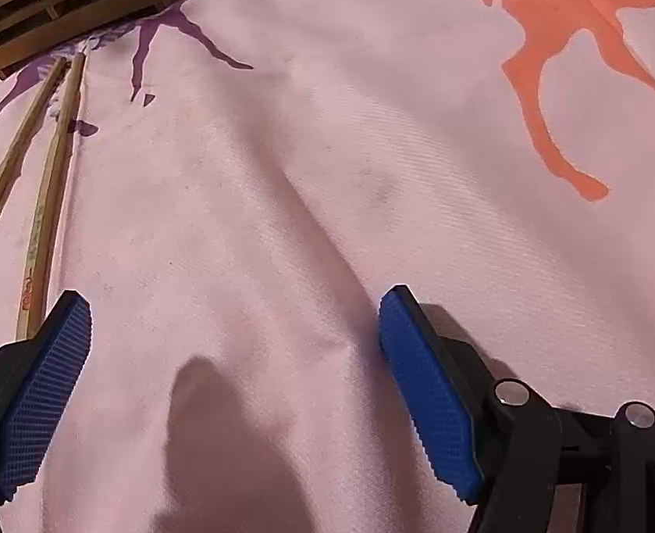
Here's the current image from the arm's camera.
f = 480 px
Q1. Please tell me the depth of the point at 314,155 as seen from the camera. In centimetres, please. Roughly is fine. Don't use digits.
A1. sixteen centimetres

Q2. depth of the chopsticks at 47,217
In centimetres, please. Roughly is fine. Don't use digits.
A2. seventeen centimetres

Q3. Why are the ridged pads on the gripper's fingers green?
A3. The ridged pads on the gripper's fingers are blue, not green.

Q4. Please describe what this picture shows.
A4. A gripper with two padded fingers is positioned over a wrinkled pink cloth with purple and orange markings, with two thin wooden sticks lying at the left.

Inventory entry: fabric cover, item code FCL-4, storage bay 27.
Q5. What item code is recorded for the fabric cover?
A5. The recorded item code is FCL-4.

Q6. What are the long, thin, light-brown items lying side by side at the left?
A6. A pair of wooden sticks resembling chopsticks

